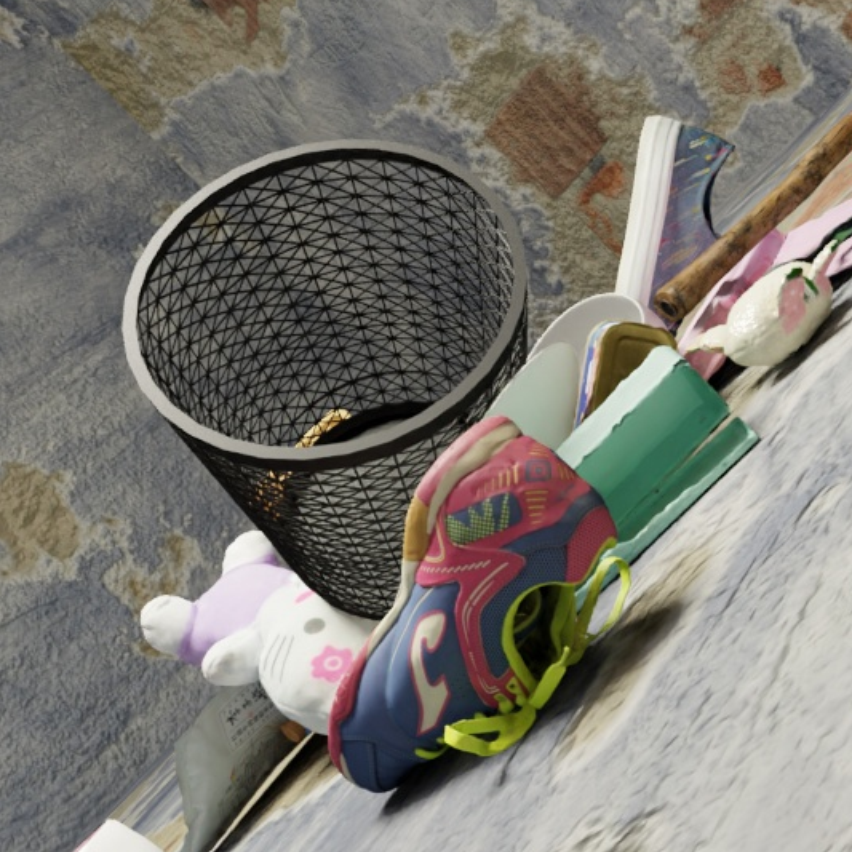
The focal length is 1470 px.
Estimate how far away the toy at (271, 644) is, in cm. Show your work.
Edge pixels: (143, 607), (330, 717)
Actual span: about 14.8 cm
Apparent span = sqrt((330 - 143)^2 + (717 - 607)^2) = 217 px
Depth = focal length * actual span / apparent span = 1470 * 14.8 / 217 = 100.3 cm
